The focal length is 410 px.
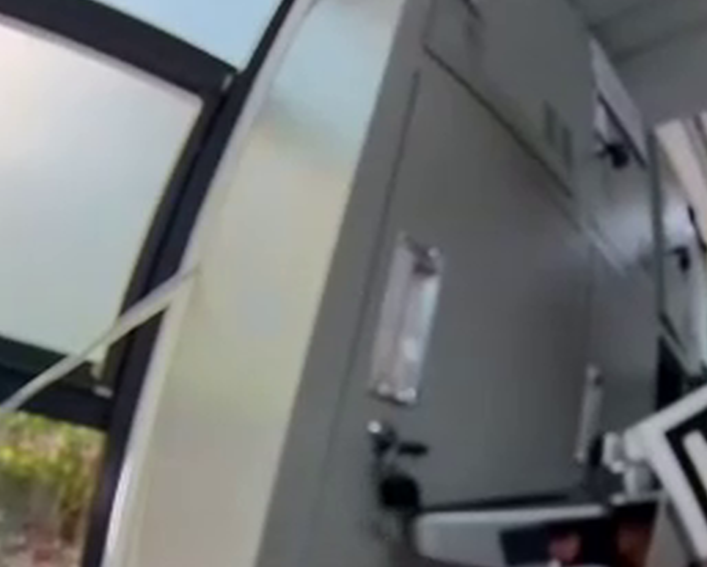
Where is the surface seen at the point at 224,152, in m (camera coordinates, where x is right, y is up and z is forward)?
(-0.296, 0.311, 0.964)

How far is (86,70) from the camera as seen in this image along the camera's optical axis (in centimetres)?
89.5

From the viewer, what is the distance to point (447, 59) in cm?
35.1

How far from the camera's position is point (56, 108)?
0.839m

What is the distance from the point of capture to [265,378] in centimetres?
23.3

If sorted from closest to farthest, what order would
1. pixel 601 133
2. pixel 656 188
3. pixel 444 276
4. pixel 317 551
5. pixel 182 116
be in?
pixel 317 551
pixel 444 276
pixel 601 133
pixel 656 188
pixel 182 116

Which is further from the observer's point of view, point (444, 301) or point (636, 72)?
point (636, 72)

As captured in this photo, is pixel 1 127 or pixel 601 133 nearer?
pixel 601 133

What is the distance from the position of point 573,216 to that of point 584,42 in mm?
392

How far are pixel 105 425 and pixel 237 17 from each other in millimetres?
1153

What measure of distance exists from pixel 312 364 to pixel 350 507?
0.082m

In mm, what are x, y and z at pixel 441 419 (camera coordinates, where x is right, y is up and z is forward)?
(58, -86, 256)

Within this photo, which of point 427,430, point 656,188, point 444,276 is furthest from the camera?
point 656,188

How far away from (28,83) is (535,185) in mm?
1069

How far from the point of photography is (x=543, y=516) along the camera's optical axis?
0.175m

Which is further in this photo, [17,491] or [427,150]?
[17,491]

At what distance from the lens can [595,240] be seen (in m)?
0.472

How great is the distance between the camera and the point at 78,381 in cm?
70.5

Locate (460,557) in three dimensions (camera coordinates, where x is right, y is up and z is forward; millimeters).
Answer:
(59, -143, 186)

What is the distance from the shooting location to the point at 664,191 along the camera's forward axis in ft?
2.538

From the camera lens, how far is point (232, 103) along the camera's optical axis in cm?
100.7

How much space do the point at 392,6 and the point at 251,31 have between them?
101.6 centimetres

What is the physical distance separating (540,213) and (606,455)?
0.251 metres
